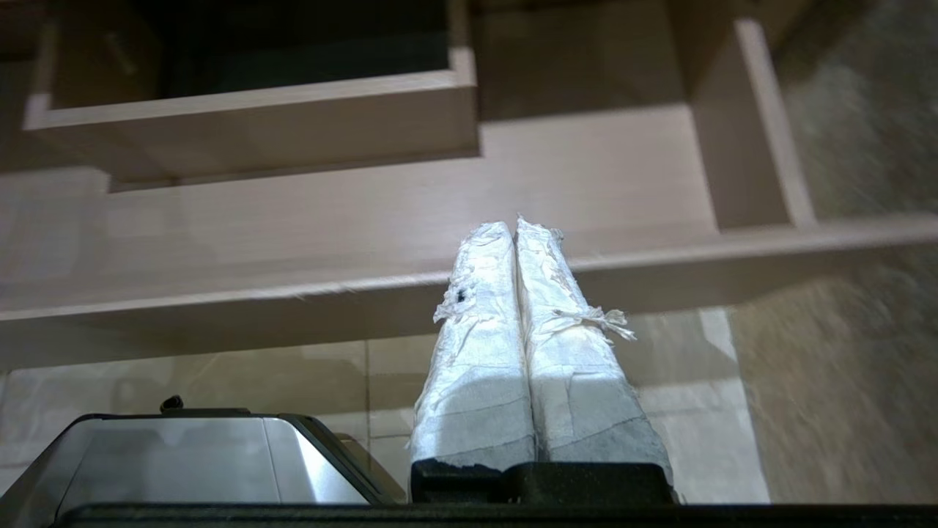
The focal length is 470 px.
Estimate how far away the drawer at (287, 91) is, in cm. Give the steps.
True span ≈ 41.9 cm
Opposite edges: (33, 91), (474, 91)
Span in the image = 474 - 33 = 441 px
Distance = focal length * true span / span in the image = 470 * 41.9 / 441 = 44.7 cm
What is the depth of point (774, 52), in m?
0.54
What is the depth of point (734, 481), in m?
0.66
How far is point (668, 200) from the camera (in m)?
0.51
